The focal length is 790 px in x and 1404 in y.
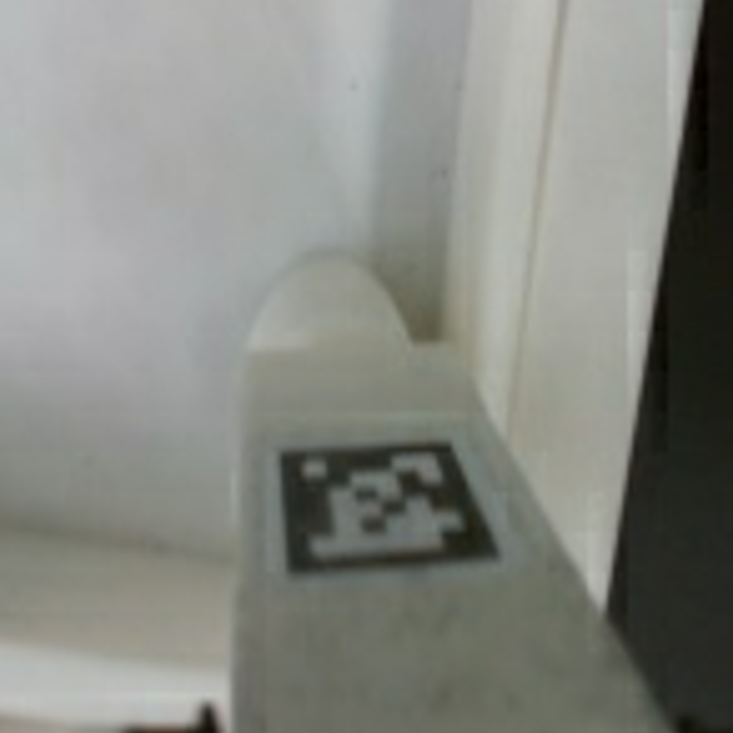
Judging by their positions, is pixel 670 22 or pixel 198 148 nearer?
pixel 670 22

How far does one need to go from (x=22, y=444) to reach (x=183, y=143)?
0.135 feet

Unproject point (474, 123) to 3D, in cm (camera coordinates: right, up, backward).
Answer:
(1.8, 2.3, -13.3)

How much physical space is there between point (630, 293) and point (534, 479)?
0.022 meters

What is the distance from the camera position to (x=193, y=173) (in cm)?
13.9

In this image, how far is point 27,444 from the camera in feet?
0.466

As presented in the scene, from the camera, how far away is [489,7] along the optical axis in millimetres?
130

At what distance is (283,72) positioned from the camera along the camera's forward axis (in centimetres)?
13.8

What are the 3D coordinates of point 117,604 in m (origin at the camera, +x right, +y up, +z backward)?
(-0.041, -0.022, -0.133)

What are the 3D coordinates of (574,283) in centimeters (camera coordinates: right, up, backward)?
(3.2, 0.7, -12.2)

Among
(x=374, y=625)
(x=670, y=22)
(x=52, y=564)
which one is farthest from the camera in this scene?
(x=52, y=564)

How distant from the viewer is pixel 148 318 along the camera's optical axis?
0.465 ft

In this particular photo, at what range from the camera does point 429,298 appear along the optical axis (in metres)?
0.148

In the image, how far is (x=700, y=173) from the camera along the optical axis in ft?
0.496

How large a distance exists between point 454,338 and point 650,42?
41 mm

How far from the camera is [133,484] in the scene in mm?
145

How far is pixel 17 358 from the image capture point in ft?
0.458

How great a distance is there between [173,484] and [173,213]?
2.8cm

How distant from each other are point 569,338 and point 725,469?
0.059m

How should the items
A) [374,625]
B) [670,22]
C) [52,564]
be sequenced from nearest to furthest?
[374,625] < [670,22] < [52,564]

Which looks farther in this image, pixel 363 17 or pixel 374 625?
pixel 363 17

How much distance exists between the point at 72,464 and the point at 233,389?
1.14 inches
